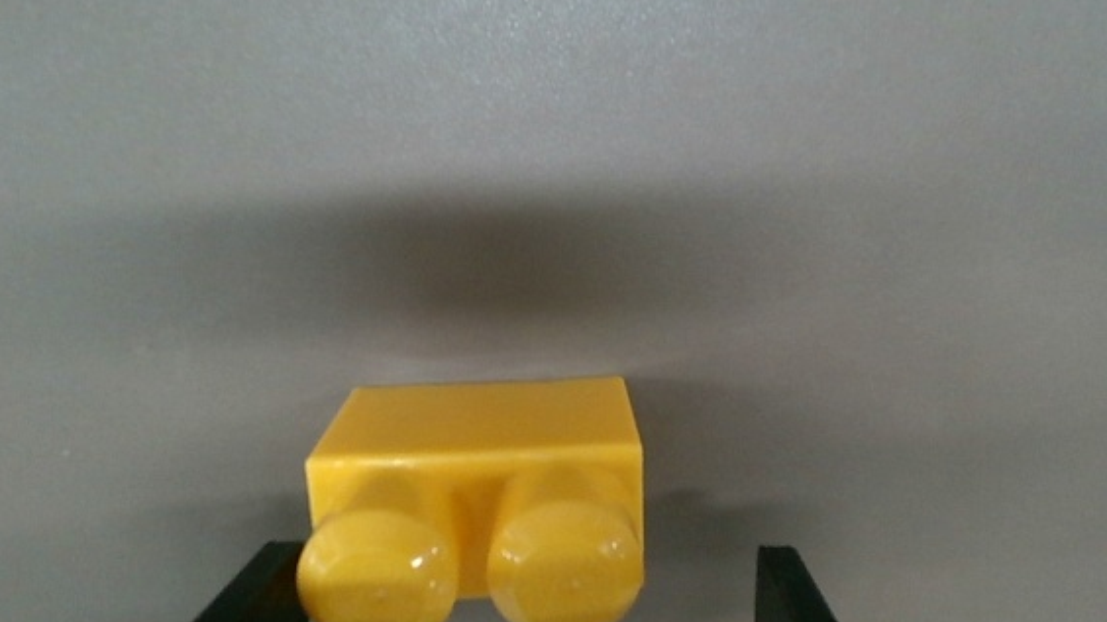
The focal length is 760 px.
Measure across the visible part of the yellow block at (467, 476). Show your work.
Physical span ≈ 4.4 cm
Endpoints: (464, 385), (473, 595)
Apparent span = √((473 - 464)² + (595 - 385)²) = 210 px
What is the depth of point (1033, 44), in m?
0.164
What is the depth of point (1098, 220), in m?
0.174
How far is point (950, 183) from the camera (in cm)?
17.0
